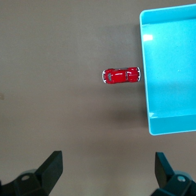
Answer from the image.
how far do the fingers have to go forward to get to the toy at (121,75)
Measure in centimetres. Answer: 29.6 cm.
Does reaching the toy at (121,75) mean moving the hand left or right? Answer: Right.
